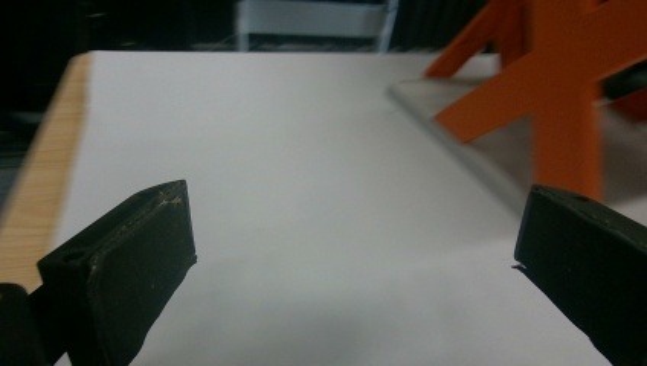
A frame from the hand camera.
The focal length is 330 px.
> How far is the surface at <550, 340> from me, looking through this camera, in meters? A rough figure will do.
0.15 meters.
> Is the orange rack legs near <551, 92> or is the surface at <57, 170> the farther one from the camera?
The surface at <57, 170>.
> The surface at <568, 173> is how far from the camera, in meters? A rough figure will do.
0.18 meters.
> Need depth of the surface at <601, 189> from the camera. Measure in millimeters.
233 millimeters.
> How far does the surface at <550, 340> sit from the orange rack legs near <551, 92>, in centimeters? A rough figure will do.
13 centimeters.
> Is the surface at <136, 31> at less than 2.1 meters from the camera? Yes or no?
Yes.
